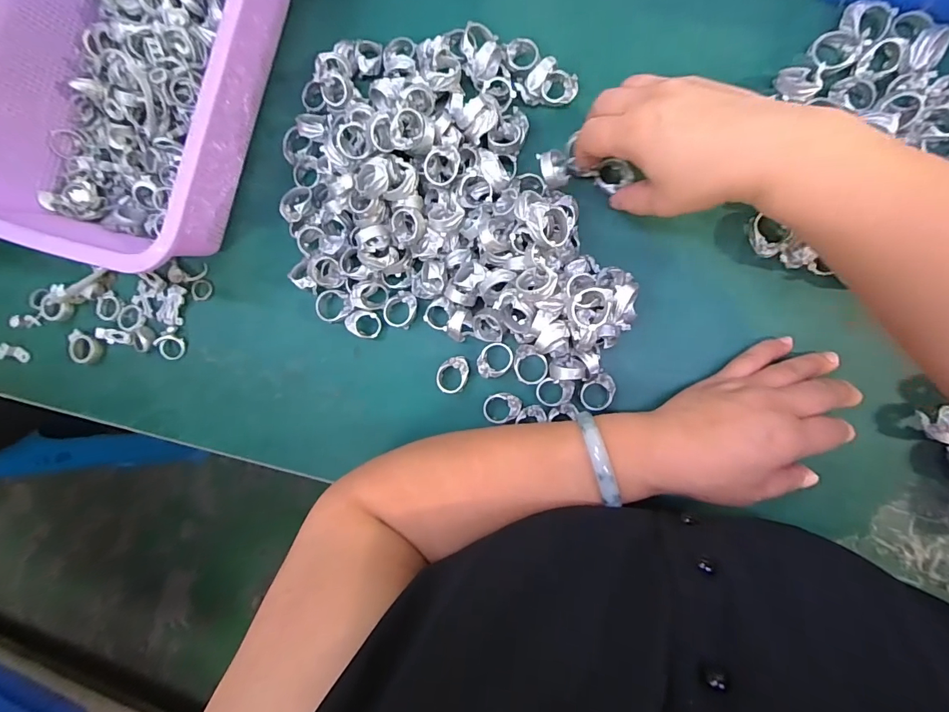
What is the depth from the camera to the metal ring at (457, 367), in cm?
33.8
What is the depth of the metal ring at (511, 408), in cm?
33.0
